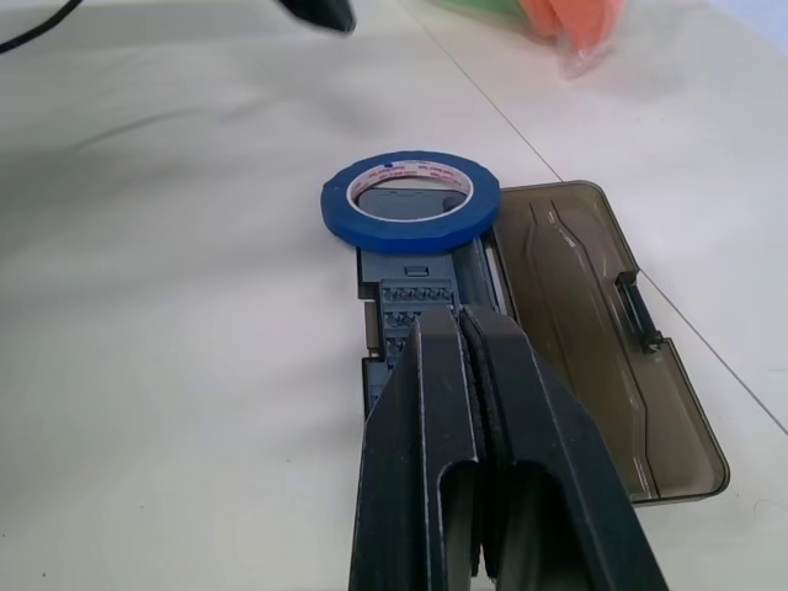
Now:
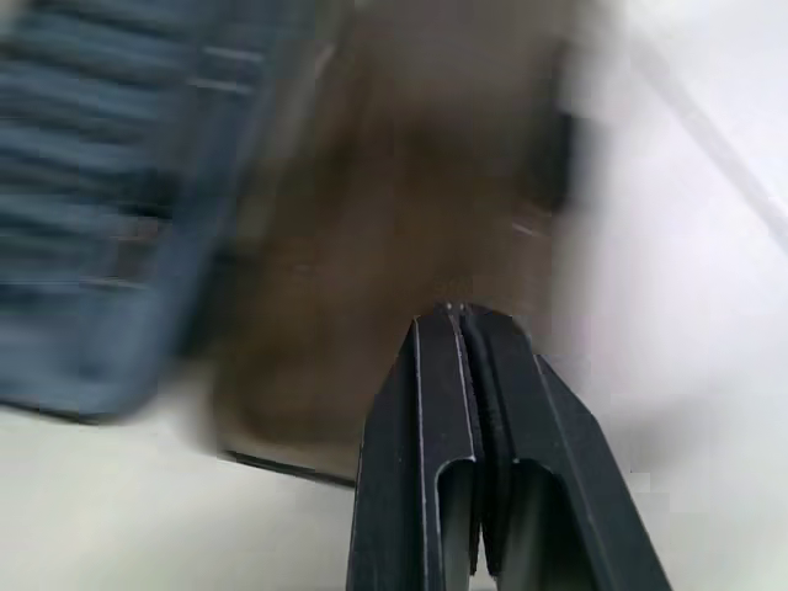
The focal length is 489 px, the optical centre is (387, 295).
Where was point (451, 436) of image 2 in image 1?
on the gripper
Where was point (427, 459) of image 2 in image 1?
on the gripper
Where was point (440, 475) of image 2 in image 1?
on the gripper
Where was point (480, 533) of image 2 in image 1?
on the gripper
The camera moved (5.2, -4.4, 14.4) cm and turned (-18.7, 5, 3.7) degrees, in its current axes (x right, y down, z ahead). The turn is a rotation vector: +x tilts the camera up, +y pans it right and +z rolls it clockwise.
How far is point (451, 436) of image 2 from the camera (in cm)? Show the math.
Match in image 1: it moves with the camera, so can't triangulate
Estimated depth: about 6.1 cm
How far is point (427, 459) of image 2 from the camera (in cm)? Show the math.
Match in image 1: it moves with the camera, so can't triangulate
Estimated depth: about 5.8 cm
